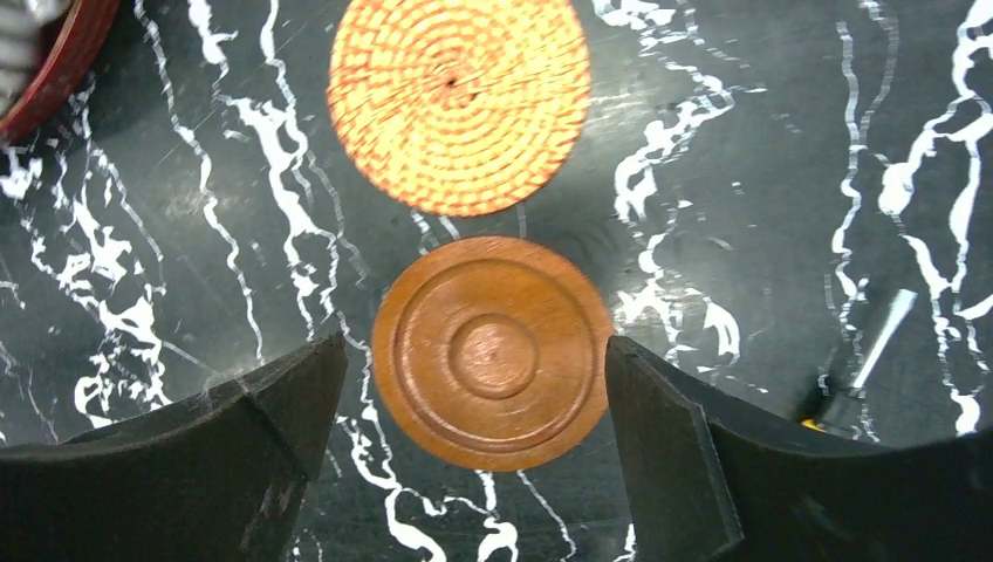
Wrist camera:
- sideways alignment to the brown wood coaster at pixel [491, 333]: 0.6 centimeters to the right
- the orange woven coaster at pixel [460, 87] fingertip range: 11.5 centimeters
- the brown wood coaster at pixel [491, 333] forward separation from the jaw tips along the tool axis: 4.7 centimeters
